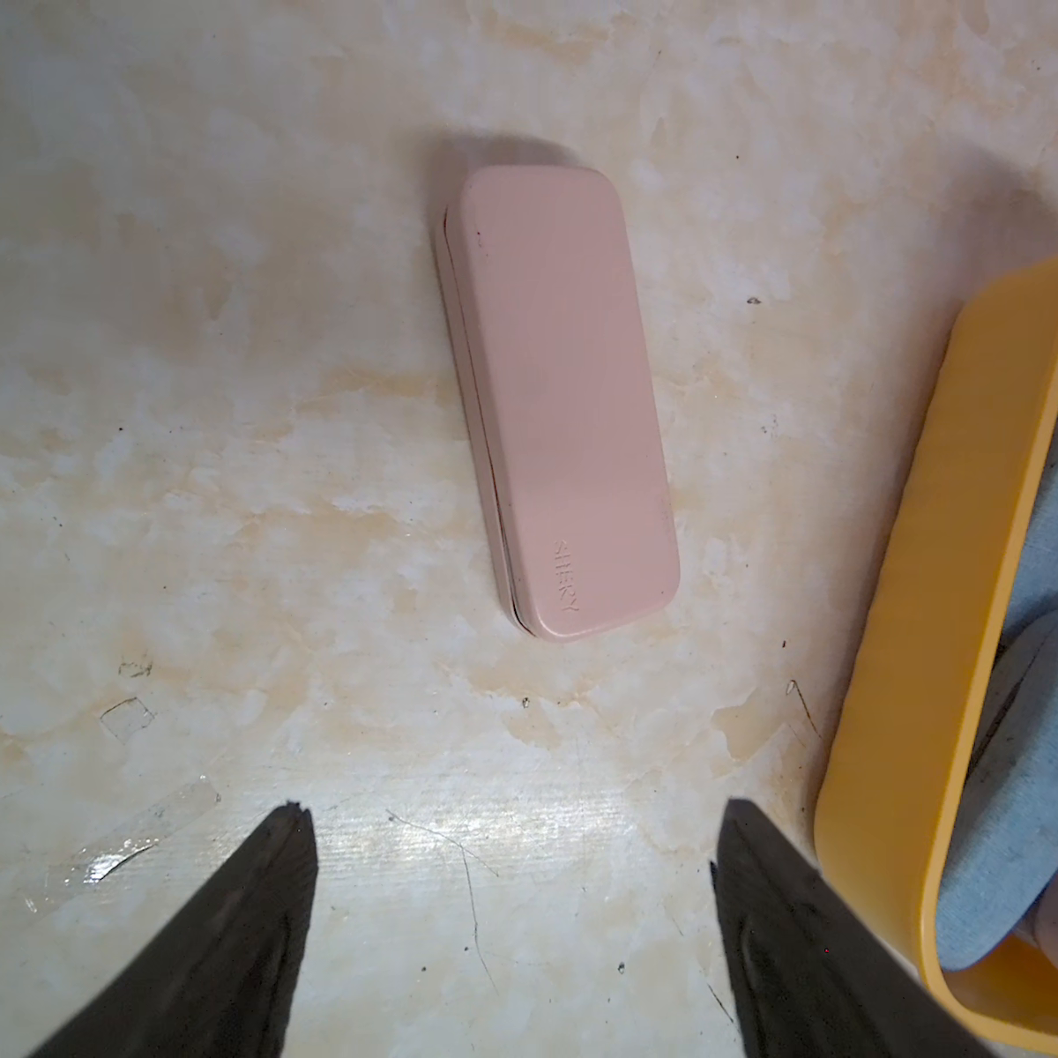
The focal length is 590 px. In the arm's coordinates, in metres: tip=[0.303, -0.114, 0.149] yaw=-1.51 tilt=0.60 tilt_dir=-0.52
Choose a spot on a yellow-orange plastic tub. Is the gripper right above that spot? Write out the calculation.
Yellow-orange plastic tub: pixel (949, 570)
Going straight down, the gripper lands at: (376, 667)
Offset right in the image: about 0.244 m
Offset up in the image: about 0.031 m
Image right, in the arm's axes = (cos(yaw), sin(yaw)) = (cos(-1.51), sin(-1.51)) = (0.061, -0.998)
Image up, in the arm's axes = (-sin(yaw), cos(yaw)) = (0.998, 0.061)
Move = offset right * image right + offset up * image up = 0.244 * (0.061, -0.998) + 0.031 * (0.998, 0.061) = (0.046, -0.242) m
New position = tip + move = (0.303, -0.114) + (0.046, -0.242) = (0.349, -0.356) m
Length of the move = sqrt(0.046^2 + (-0.242)^2) = 0.246 m
Lined up (within 0.02 m)? 0.246 >= 0.02, so no
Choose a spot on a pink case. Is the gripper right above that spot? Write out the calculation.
Pink case: pixel (531, 248)
Going straight down, the gripper lands at: (376, 667)
Offset right in the image: about 0.048 m
Offset up in the image: about 0.140 m
Image right, in the arm's axes = (cos(yaw), sin(yaw)) = (cos(-1.51), sin(-1.51)) = (0.061, -0.998)
Image up, in the arm's axes = (-sin(yaw), cos(yaw)) = (0.998, 0.061)
Move = offset right * image right + offset up * image up = 0.048 * (0.061, -0.998) + 0.140 * (0.998, 0.061) = (0.143, -0.039) m
New position = tip + move = (0.303, -0.114) + (0.143, -0.039) = (0.446, -0.153) m
Length of the move = sqrt(0.143^2 + (-0.039)^2) = 0.148 m
Lined up (within 0.02 m)? 0.148 >= 0.02, so no
